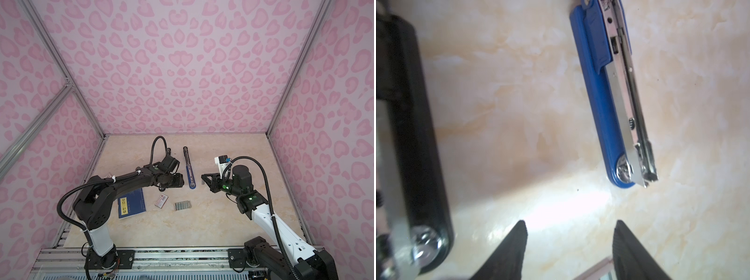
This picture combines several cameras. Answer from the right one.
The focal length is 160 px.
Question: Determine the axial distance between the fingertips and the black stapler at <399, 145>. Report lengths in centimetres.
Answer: 1.7 cm

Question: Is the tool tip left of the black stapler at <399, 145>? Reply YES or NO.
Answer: NO

